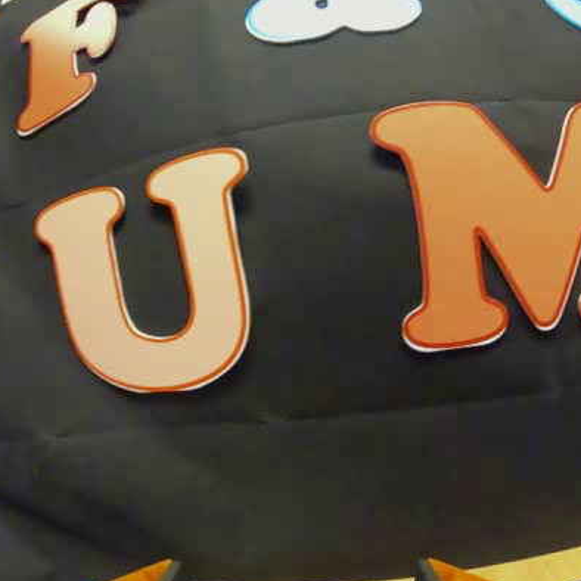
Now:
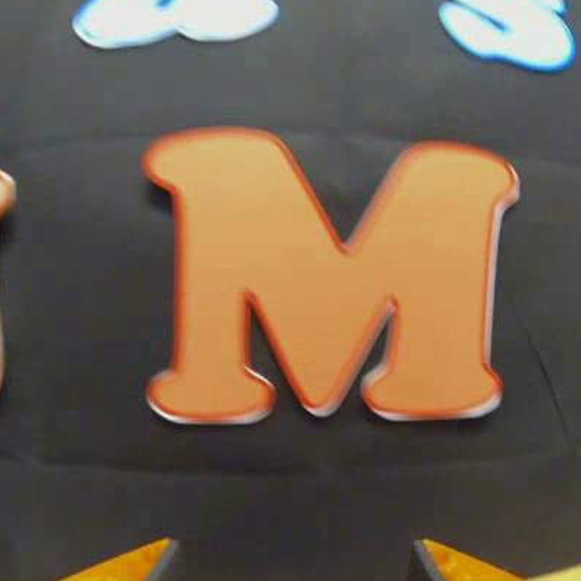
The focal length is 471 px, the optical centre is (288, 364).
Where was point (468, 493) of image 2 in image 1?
out of view
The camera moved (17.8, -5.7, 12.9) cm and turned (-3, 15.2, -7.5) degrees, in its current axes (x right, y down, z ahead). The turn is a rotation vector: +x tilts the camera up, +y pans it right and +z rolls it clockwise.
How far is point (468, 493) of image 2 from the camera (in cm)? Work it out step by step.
Same point in image 1: out of view, so can't triangulate
Depth by eye ≈ 51.4 cm
